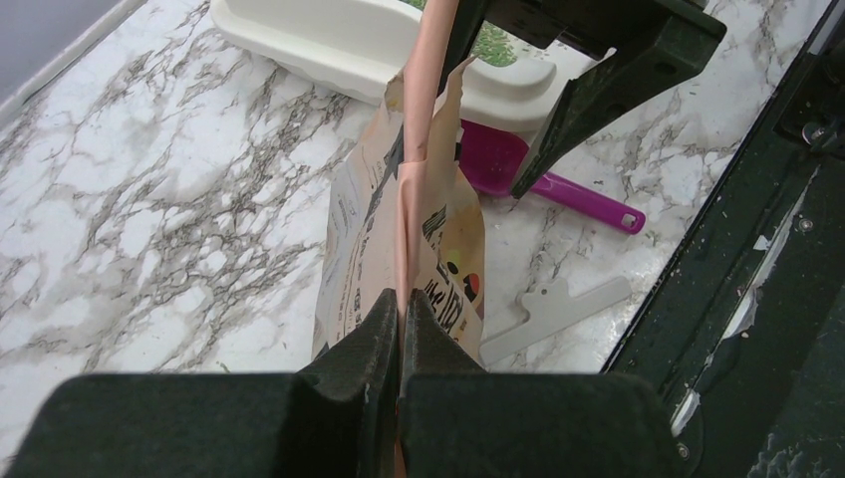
In an image editor, if I drag the gripper horizontally until it overlaps the scoop handle at (555,188), which direction, left or right, do I drag?
(a) right
(b) left

(a)

Which way should the camera turn, right or left, for the scoop handle at (555,188) to leave the frame before whatever is at the centre of the current view does?
(a) left
(b) right

(a)

